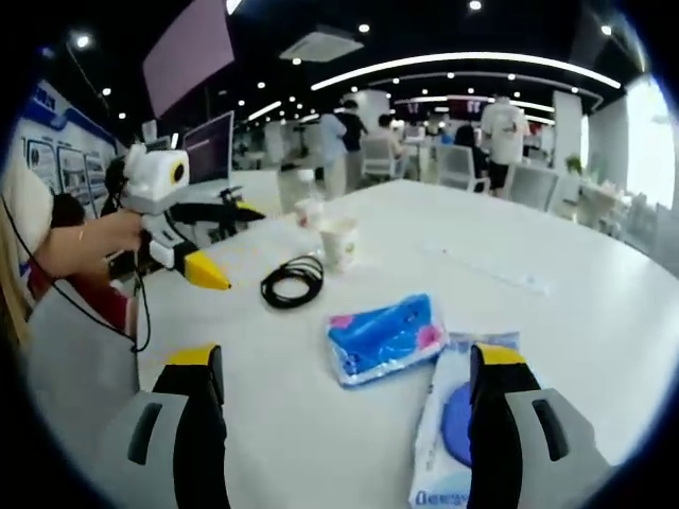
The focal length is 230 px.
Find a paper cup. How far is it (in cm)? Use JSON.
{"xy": [337, 232], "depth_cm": 37.4}
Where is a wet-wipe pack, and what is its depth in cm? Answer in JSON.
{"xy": [376, 344], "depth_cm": 24.2}
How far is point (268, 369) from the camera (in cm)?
23.3
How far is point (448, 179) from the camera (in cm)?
219.3
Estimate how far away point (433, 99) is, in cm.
422.2
